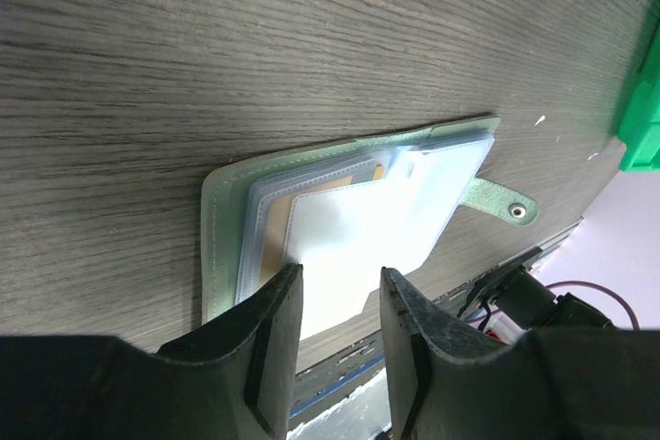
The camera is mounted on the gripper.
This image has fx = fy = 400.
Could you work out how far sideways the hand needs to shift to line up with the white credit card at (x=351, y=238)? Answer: From here, 0.5 cm right.
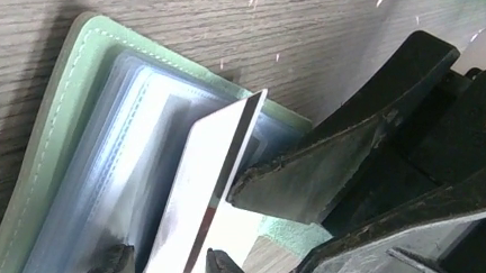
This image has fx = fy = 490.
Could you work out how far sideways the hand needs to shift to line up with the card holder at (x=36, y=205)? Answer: From here, 3.2 cm left.
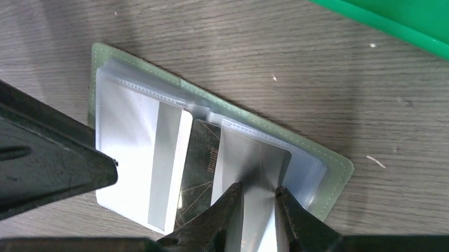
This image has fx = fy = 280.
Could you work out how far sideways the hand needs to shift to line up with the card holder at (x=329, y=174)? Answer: From here, 3.6 cm right.
